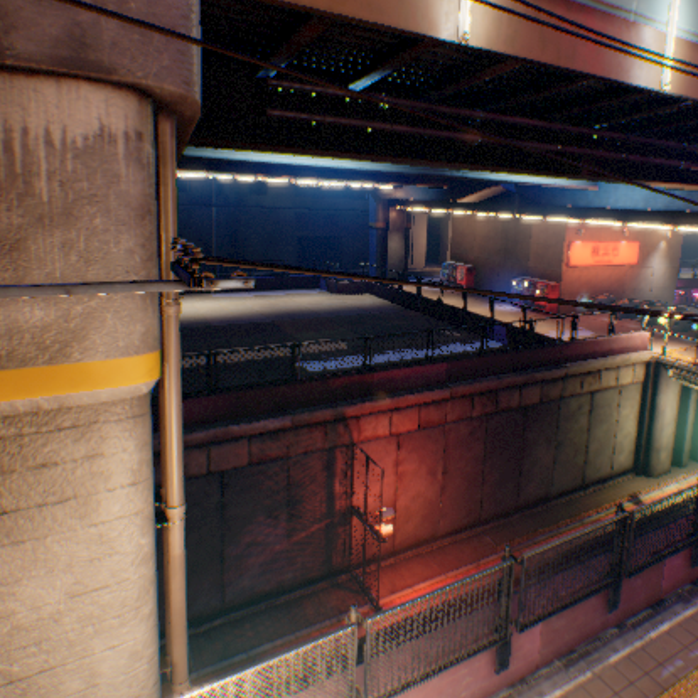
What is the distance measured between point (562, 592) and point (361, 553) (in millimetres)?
12454

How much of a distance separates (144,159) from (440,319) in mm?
25877

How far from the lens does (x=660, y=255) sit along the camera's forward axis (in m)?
35.7

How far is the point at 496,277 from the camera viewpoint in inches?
1484

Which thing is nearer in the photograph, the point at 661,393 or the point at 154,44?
the point at 154,44

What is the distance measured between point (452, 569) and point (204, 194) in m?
36.7

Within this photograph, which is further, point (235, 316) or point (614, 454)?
point (235, 316)

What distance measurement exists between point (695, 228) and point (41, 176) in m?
21.9

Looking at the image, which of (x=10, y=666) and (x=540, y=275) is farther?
(x=540, y=275)

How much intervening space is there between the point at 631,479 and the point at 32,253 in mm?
27265

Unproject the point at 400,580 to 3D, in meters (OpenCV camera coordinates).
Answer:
(1.93, 7.92, 19.68)

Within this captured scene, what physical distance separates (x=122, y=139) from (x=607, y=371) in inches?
912

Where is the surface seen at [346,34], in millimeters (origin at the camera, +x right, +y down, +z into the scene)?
(-36, -5048, 8207)

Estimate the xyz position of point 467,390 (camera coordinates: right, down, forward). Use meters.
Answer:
(4.54, 1.50, 20.14)

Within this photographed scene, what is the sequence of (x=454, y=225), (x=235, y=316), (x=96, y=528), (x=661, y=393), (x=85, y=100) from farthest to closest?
1. (x=454, y=225)
2. (x=235, y=316)
3. (x=661, y=393)
4. (x=96, y=528)
5. (x=85, y=100)

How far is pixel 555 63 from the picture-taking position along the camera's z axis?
27.7 ft

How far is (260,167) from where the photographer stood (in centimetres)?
2648

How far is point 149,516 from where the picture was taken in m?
7.01

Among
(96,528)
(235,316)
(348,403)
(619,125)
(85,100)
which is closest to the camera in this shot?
(85,100)

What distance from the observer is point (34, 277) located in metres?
5.70

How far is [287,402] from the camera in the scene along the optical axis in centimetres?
1760

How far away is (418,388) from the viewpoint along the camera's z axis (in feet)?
64.3

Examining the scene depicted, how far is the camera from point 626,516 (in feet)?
27.2
